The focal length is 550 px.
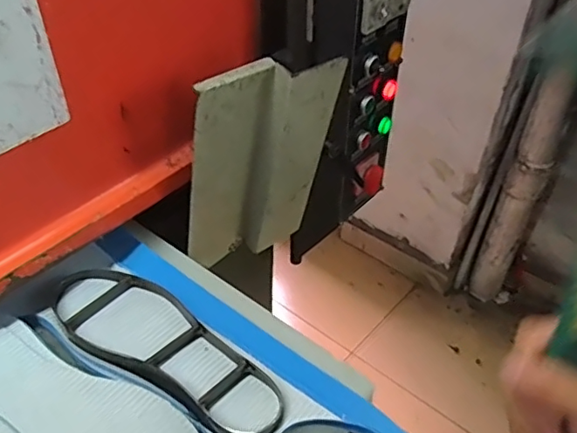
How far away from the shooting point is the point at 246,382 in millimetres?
497

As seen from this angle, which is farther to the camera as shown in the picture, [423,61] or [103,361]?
[423,61]

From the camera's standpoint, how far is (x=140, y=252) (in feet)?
2.024

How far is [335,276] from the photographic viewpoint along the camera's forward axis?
2.014 m

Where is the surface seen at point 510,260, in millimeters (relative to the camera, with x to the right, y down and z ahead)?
(731, 146, 1851)

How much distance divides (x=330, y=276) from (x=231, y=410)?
5.098ft

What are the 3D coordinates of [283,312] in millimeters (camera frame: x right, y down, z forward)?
(-19, 339, 1935)

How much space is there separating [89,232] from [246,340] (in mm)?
194

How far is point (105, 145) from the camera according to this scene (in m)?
0.549

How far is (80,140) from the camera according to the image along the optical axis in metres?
0.524

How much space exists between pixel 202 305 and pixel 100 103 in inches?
8.86

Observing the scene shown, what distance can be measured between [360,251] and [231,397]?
1.596 metres

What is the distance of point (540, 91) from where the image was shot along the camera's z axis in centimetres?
146.2

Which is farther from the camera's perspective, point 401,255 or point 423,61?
point 401,255

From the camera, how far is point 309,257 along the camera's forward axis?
2032 millimetres

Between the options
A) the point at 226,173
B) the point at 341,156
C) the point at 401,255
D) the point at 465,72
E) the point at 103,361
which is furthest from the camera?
the point at 401,255

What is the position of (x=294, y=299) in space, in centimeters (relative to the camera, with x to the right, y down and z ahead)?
(2.1, 29.9, 196.5)

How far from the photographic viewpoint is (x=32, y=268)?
0.511m

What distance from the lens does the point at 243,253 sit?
0.854 metres

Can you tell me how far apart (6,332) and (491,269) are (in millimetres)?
1675

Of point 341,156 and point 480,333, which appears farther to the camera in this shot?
point 480,333

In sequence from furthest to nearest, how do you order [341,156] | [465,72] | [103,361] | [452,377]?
[452,377] > [465,72] > [341,156] > [103,361]

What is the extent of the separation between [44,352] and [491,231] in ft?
5.110
